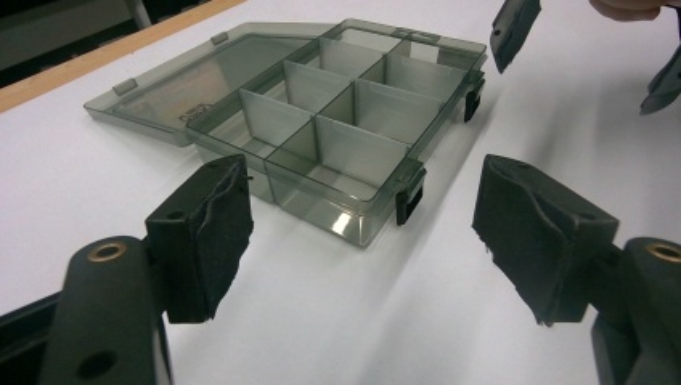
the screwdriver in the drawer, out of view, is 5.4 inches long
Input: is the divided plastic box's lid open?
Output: yes, it's open
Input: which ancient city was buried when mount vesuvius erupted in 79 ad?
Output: pompeii was buried by the eruption, along with nearby herculaneum.
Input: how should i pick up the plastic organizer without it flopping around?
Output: close the lid and snap the latches first, then grip it by its sides.
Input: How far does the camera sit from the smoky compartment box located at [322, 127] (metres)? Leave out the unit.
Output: 0.217
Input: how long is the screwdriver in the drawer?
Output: 5.4 inches
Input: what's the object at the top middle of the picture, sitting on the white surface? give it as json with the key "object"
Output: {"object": "clear grey plastic organizer box"}
